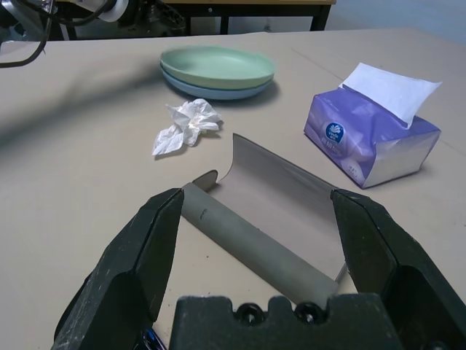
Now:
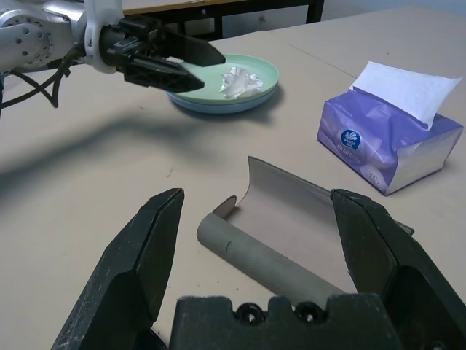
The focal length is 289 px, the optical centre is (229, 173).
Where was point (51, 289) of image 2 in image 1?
[25, 237]
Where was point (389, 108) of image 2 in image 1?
[373, 106]
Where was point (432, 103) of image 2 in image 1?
[414, 104]
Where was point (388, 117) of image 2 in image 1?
[372, 114]
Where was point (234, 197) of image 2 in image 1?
[215, 172]
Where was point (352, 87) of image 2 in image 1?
[342, 85]
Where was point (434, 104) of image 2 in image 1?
[415, 105]
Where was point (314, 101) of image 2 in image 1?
[306, 99]
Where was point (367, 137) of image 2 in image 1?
[350, 131]
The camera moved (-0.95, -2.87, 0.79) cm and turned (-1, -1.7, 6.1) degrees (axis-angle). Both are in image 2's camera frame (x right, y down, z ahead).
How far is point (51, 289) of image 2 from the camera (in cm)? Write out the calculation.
In image 1: (25, 237)
Lens distortion: small
With the camera's turn undone = (25, 237) rotated by (1, 1.7, -6.1) degrees = (46, 251)
Disparity in y = 251 - 289 = -38 px
Pixels from centre = 251 - 173 = 78 px
Depth = (focal length × move down - pixels from centre × move ahead) / disparity = (289 × (-2.87) - 78 × 0.79) / (-38) = (-829.43 - 61.62) / (-38) = -891.05 / (-38) = 23.4 cm
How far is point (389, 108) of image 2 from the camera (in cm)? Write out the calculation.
In image 1: (373, 106)
Lens distortion: small
With the camera's turn undone = (373, 106) rotated by (1, 1.7, -6.1) degrees = (376, 84)
Disparity in y = 84 - 108 = -24 px
Pixels from centre = 84 - 173 = -89 px
Depth = (focal length × move down - pixels from centre × move ahead) / disparity = (289 × (-2.87) - (-89) × 0.79) / (-24) = (-829.43 - (-70.31)) / (-24) = -759.12 / (-24) = 31.6 cm
